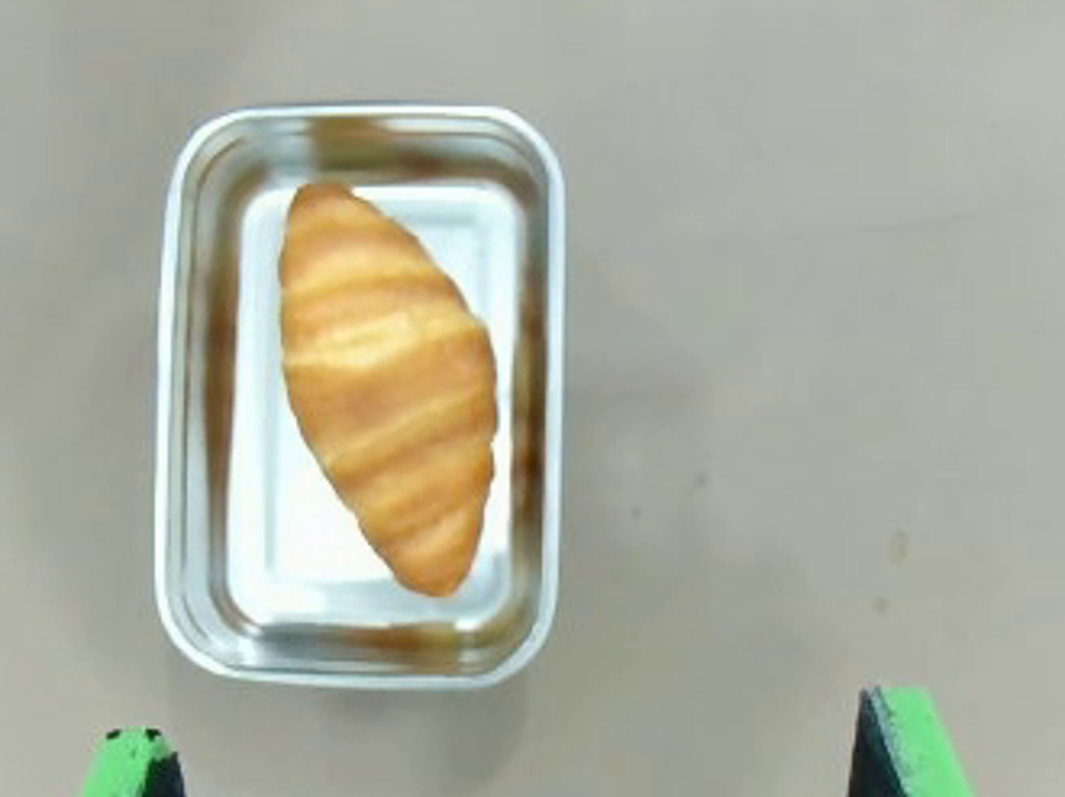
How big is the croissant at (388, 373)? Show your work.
True span ≈ 11.8 cm
Edges: (388, 217), (388, 566)
Span in the image = 566 - 217 = 349 px
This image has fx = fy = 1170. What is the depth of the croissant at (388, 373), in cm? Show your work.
Distance = focal length × true span / span in the image = 1170 × 11.8 / 349 = 39.6 cm
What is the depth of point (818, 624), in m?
0.415
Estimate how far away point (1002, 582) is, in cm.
41.5
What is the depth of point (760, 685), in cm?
41.5
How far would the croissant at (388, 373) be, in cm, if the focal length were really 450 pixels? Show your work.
Distance = focal length × true span / span in the image = 450 × 11.8 / 349 = 15.2 cm
